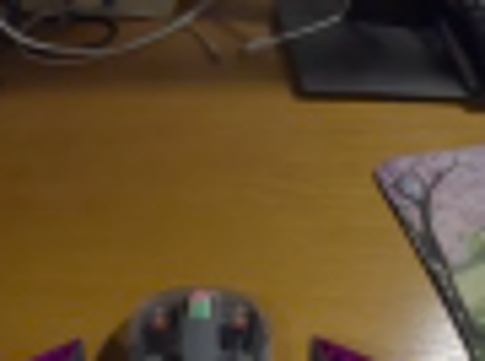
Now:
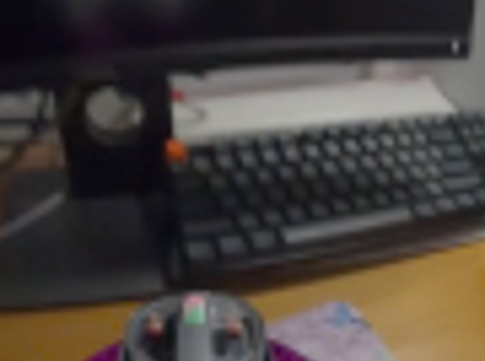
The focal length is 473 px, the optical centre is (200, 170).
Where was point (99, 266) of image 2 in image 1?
[404, 71]
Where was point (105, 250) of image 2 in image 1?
[401, 61]
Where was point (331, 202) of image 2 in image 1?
out of view
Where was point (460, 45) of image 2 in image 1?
out of view
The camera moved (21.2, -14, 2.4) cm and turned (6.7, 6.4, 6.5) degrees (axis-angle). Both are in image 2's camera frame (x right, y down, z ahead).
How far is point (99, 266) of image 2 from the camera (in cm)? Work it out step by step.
In image 1: (404, 71)
Lens distortion: too large to triangulate
Estimated depth ≈ 38.6 cm
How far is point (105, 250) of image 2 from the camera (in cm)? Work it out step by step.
In image 1: (401, 61)
Lens distortion: too large to triangulate
Estimated depth ≈ 40.2 cm
